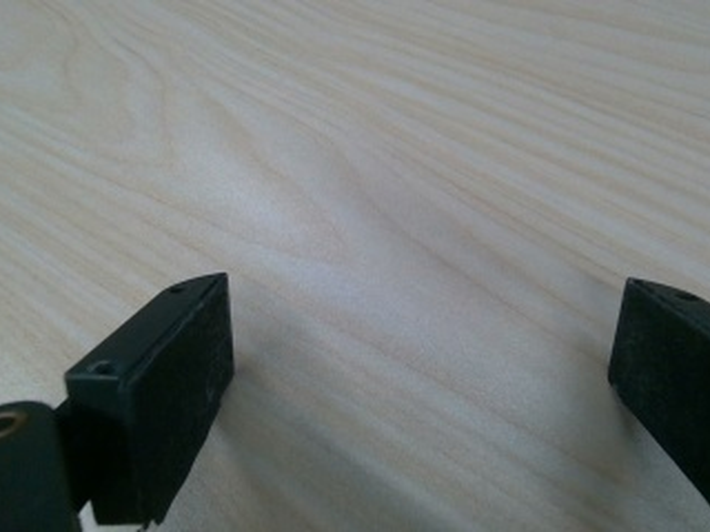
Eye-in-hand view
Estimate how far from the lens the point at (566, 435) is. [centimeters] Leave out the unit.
9.6
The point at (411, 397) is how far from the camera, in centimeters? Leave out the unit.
10.0
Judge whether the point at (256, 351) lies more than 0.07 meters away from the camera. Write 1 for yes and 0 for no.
1
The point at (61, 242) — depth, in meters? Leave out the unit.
0.121
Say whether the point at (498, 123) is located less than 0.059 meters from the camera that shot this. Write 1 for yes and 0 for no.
0
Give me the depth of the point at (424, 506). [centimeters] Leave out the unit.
9.0
